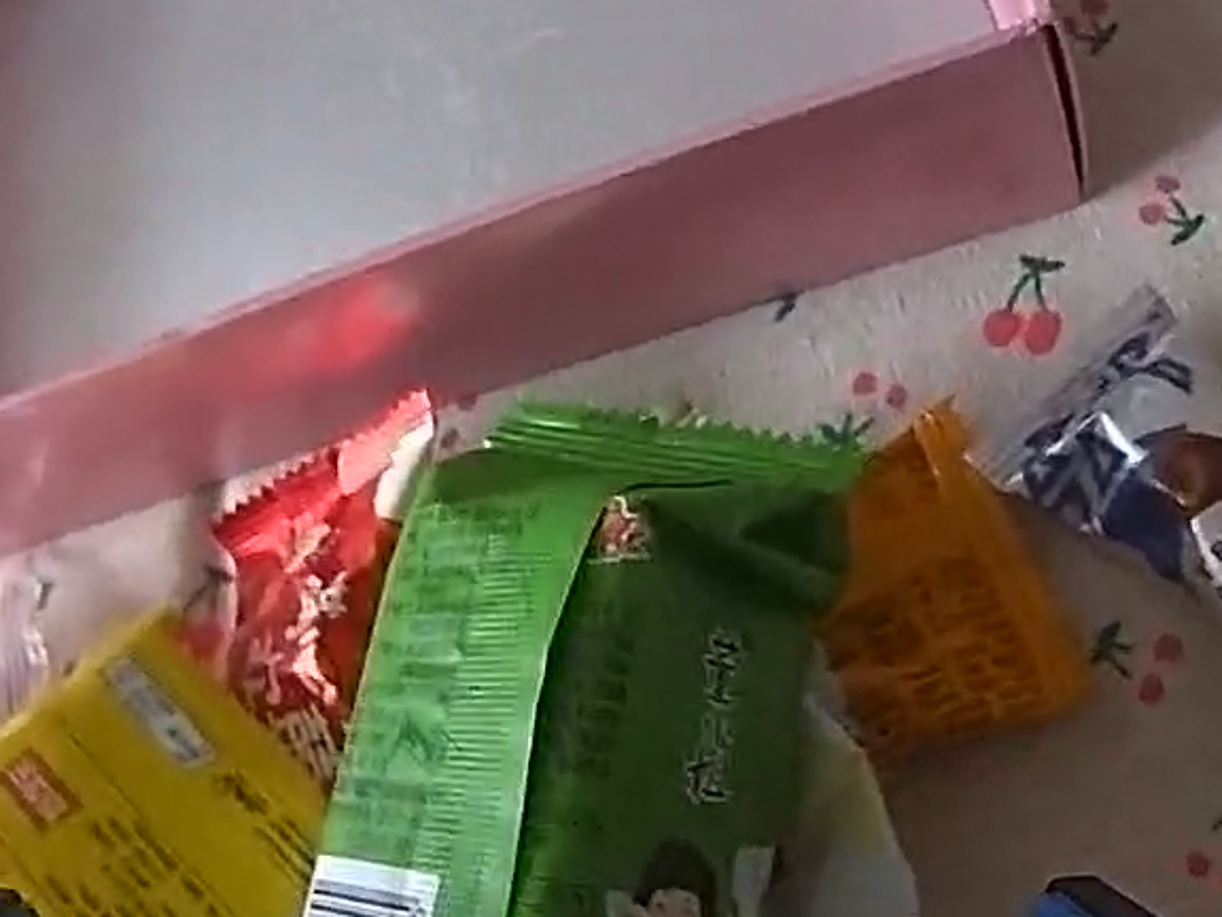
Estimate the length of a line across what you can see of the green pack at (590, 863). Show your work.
True size ≈ 5.2 cm
Edge pixels: (333, 797), (760, 907)
Apparent size = sqrt((760 - 333)^2 + (907 - 797)^2) = 441 px
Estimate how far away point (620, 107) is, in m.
0.29
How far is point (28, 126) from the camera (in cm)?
35.8
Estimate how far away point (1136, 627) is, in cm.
21.4
